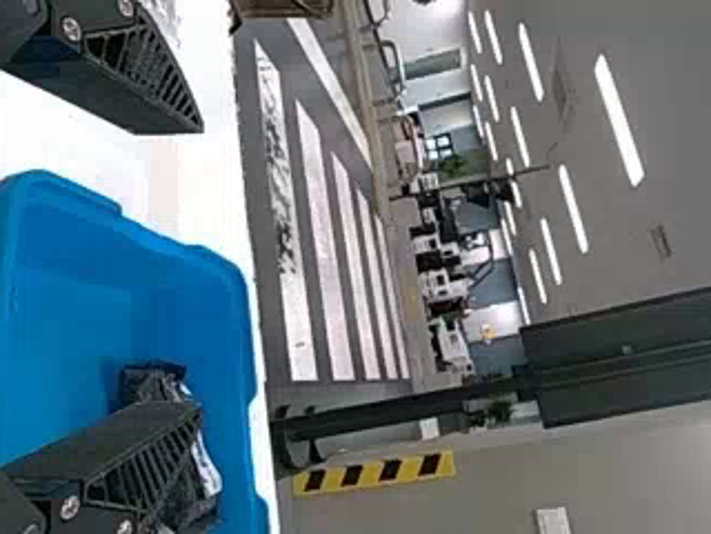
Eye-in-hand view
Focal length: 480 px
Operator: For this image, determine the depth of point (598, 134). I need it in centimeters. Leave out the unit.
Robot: 492.0
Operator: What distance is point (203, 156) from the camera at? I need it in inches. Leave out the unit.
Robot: 23.3
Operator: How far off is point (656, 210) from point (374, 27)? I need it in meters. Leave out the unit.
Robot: 5.095
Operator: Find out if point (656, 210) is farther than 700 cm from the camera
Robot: no
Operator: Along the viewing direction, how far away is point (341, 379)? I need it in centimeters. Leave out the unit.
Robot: 352.2
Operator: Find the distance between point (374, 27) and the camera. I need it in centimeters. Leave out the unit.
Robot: 726.6
